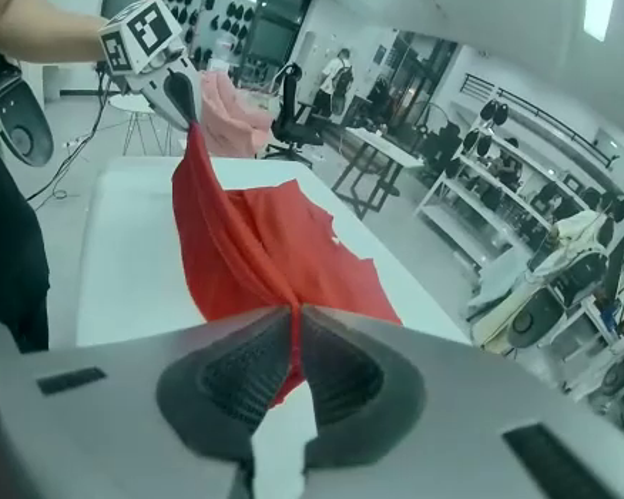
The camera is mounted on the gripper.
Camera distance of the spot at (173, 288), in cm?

27.1cm, roughly.

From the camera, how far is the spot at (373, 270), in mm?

Roughly 445mm from the viewpoint.

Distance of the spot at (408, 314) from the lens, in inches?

About 16.8in.

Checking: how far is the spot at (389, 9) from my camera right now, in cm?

Around 216.9cm.

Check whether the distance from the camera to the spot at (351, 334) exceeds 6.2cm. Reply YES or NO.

YES

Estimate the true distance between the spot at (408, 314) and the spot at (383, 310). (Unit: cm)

Approximately 17.1cm.

